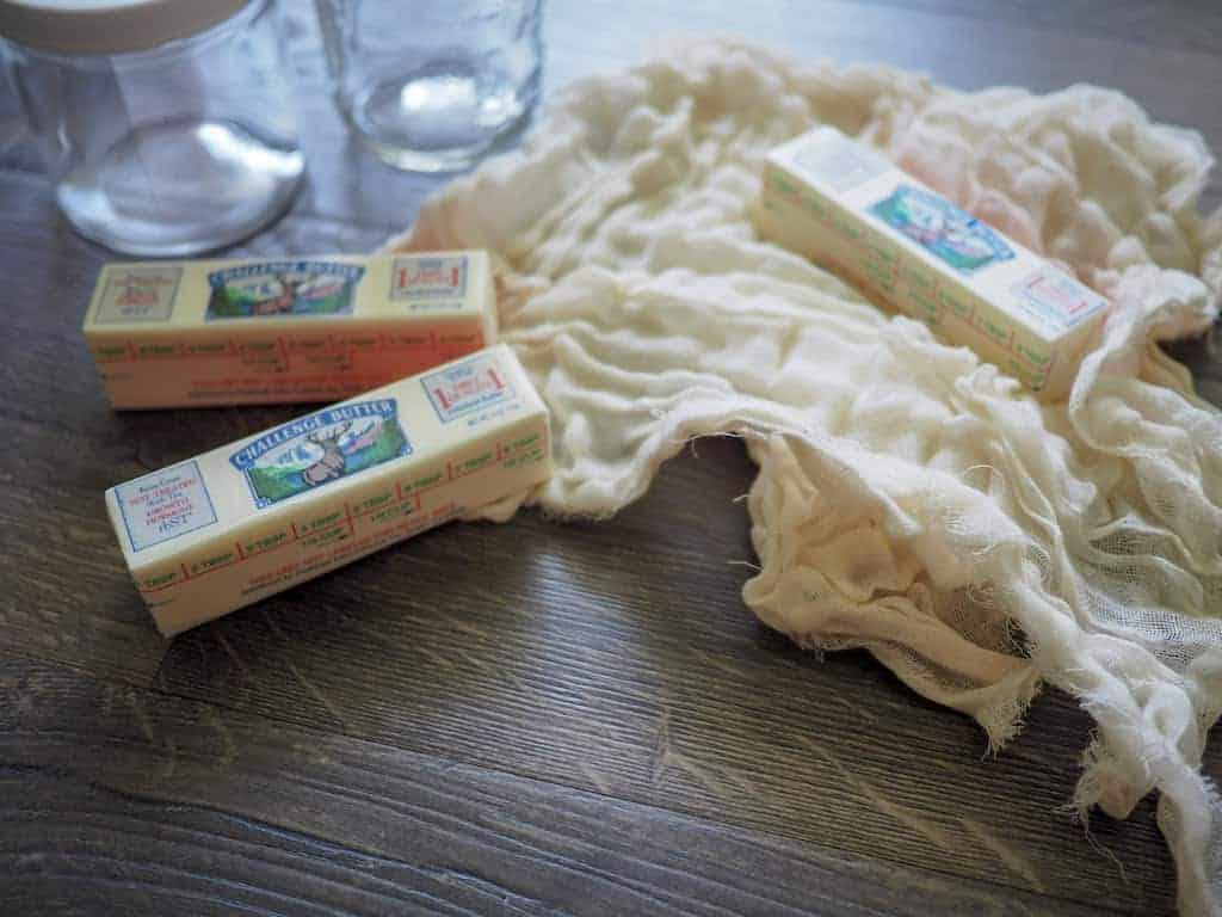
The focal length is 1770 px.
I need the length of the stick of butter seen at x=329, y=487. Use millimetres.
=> It's about 116 mm long.
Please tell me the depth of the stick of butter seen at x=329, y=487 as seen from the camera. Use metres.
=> Its depth is about 0.46 m.
